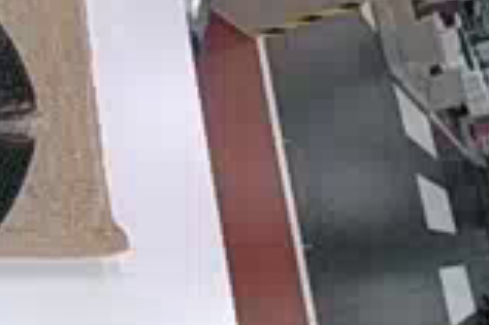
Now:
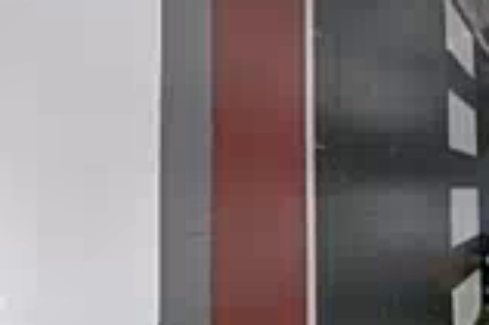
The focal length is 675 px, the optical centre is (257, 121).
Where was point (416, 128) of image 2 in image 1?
[393, 215]
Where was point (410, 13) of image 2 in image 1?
[363, 106]
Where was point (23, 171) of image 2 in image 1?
[150, 264]
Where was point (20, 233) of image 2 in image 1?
[155, 309]
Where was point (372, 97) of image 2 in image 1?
[348, 192]
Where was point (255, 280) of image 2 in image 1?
out of view
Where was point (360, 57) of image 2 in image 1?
[329, 156]
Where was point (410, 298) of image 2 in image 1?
out of view
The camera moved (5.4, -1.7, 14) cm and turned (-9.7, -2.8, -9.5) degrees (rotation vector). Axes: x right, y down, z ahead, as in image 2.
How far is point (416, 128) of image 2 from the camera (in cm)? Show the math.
Match in image 1: (393, 215)
Lens distortion: small
Without the rotation = (393, 215) rotated by (9.7, 2.8, 9.5) degrees = (418, 125)
Parallax in y = 125 - 128 = -3 px, too small to triangulate
Depth ~ 505.8 cm
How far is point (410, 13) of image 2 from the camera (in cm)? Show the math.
Match in image 1: (363, 106)
Lens distortion: small
Without the rotation = (363, 106) rotated by (9.7, 2.8, 9.5) degrees = (410, 11)
Parallax in y = 11 - 13 = -2 px, too small to triangulate
Depth ~ 501.9 cm
